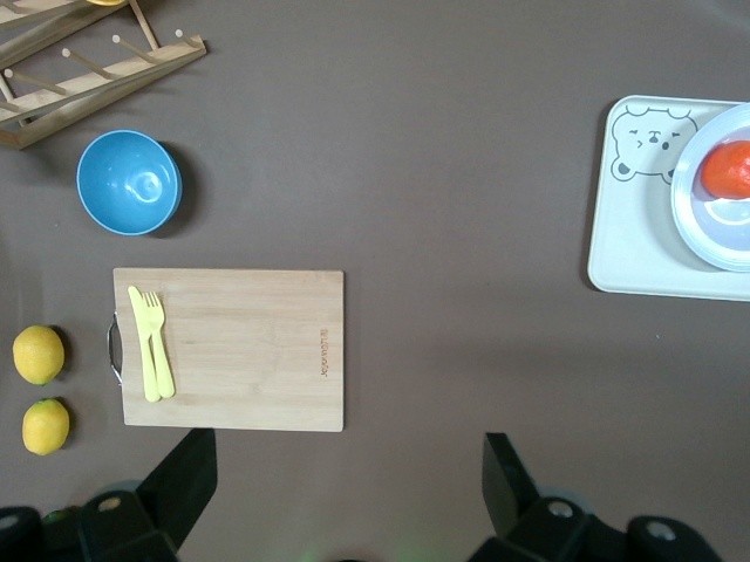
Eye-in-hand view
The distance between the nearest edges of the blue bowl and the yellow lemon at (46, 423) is 10.8 in.
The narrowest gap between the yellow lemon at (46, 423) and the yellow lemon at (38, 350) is 1.3 in.
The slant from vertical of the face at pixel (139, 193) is 83 deg.
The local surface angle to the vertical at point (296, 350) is 89 deg.
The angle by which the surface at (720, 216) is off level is 0 deg.
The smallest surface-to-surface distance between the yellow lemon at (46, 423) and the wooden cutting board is 3.1 in.
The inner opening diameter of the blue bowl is 4.8 in.
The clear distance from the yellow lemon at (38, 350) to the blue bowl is 6.9 in.
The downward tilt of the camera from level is 83 deg.
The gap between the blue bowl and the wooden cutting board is 2.0 in.
